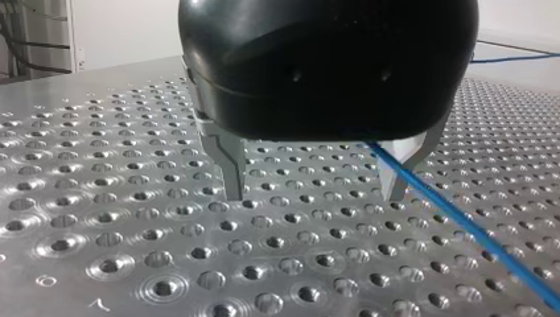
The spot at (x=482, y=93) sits 50.5 cm from the camera.
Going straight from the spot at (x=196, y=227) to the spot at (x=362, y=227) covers 7.0 cm.
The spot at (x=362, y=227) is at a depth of 17.3 cm.
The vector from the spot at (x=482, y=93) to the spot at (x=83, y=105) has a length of 45.4 cm.
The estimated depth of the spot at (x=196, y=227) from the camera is 15.4 cm.
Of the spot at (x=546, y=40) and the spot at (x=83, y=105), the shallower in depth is the spot at (x=83, y=105).
